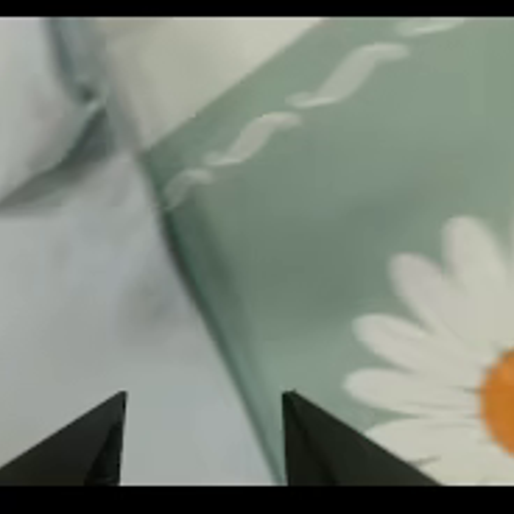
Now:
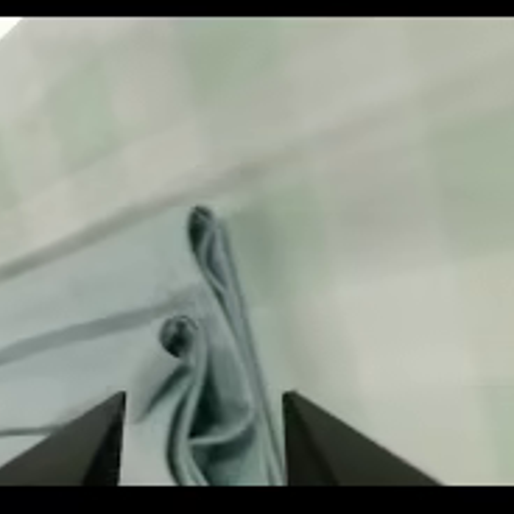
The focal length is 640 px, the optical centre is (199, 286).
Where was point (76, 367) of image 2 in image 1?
out of view
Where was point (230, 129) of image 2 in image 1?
out of view
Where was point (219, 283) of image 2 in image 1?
out of view
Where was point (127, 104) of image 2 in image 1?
out of view
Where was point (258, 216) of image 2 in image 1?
out of view
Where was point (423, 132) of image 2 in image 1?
out of view
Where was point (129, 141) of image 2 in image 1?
out of view
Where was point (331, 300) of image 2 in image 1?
out of view
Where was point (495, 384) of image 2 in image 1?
out of view
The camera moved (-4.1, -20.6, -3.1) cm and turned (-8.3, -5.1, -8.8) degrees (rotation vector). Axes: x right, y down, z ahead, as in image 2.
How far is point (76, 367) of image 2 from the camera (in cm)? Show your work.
In image 1: out of view, so can't triangulate
Depth by eye ≈ 33.0 cm
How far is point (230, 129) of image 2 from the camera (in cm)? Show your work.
In image 1: out of view, so can't triangulate
Depth by eye ≈ 23.9 cm
